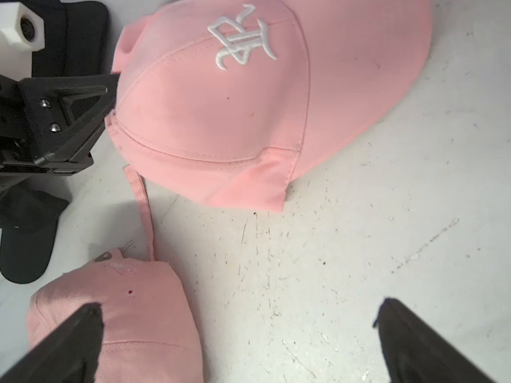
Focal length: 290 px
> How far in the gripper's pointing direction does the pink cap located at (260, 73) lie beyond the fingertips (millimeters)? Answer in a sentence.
The forward offset of the pink cap located at (260, 73) from the gripper's fingertips along the approach axis is 113 millimeters.
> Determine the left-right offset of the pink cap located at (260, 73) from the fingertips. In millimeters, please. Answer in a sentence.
In the left-right direction, the pink cap located at (260, 73) is displaced from the claw by 13 millimeters to the right.
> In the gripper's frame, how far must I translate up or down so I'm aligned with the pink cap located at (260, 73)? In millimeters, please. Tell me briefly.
It's 48 millimeters up.
